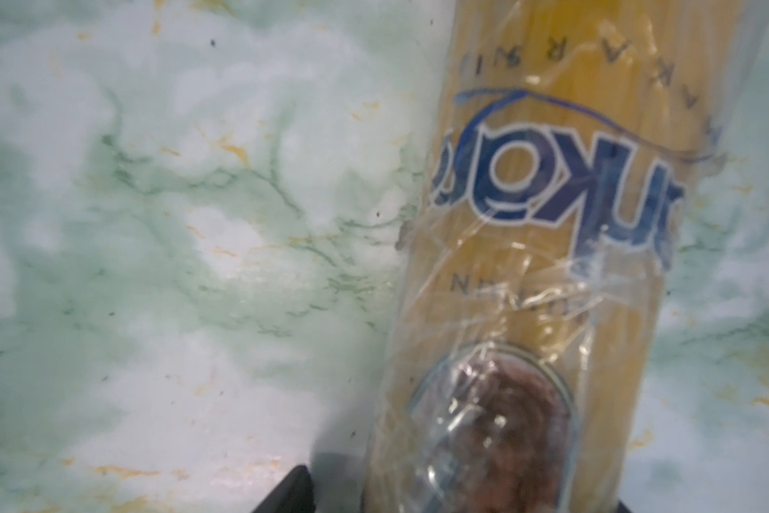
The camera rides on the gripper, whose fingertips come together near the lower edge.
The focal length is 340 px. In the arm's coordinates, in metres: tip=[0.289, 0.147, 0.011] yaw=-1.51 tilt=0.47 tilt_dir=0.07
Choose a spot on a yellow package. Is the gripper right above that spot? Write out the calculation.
Yellow package: at (592, 87)
Where the gripper would land: (428, 481)
Error right in the image ≈ 0.027 m
Error up in the image ≈ 0.084 m
Image right, in the arm's axes = (cos(yaw), sin(yaw)) = (cos(-1.51), sin(-1.51)) = (0.061, -0.998)
Image up, in the arm's axes = (-sin(yaw), cos(yaw)) = (0.998, 0.061)
Move = error right * image right + error up * image up = 0.027 * (0.061, -0.998) + 0.084 * (0.998, 0.061) = (0.085, -0.022) m
Goal = tip + move = (0.289, 0.147) + (0.085, -0.022) = (0.374, 0.125) m
Length of the move = sqrt(0.085^2 + (-0.022)^2) = 0.088 m
Lined up (within 0.02 m)? 0.088 >= 0.02, so no
